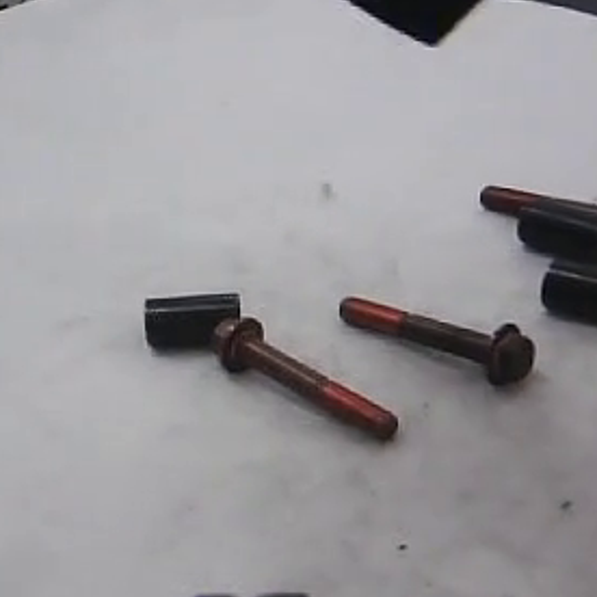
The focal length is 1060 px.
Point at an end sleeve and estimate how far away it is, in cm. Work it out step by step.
Position in the image: (193, 321)
Endpoints: (146, 325), (237, 319)
Apparent span = sqrt((237 - 146)^2 + (325 - 319)^2) = 91 px
Real span: about 3.4 cm
Depth = focal length * real span / apparent span = 1060 * 3.4 / 91 = 39.6 cm
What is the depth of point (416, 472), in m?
0.32
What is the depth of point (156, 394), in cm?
36.6
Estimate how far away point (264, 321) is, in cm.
39.7
